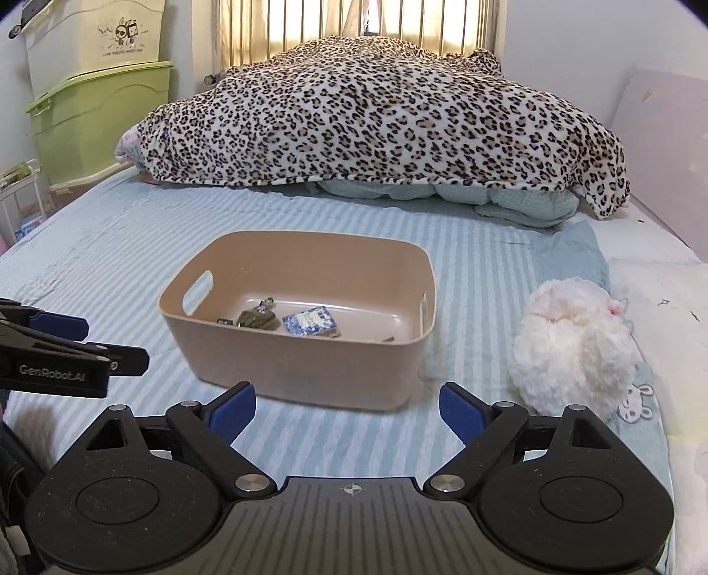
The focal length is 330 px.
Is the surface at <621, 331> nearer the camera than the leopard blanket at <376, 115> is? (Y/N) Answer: Y
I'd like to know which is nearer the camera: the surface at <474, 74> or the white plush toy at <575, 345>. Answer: white plush toy at <575, 345>
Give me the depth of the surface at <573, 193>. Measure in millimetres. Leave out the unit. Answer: 677
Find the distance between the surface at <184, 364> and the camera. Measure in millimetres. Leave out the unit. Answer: 393
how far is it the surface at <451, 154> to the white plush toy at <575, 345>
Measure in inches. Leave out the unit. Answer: 20.8
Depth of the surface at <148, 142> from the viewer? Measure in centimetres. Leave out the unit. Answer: 81.1
